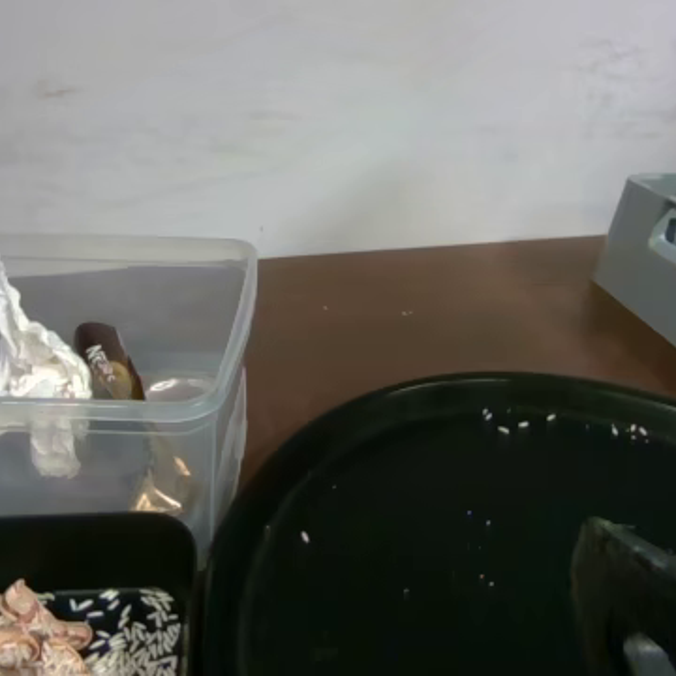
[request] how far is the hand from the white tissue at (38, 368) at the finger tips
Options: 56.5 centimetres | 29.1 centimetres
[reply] 29.1 centimetres
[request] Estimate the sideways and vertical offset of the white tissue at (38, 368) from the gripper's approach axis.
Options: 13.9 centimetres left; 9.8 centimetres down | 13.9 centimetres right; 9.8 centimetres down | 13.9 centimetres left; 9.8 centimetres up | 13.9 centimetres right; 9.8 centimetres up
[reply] 13.9 centimetres left; 9.8 centimetres down
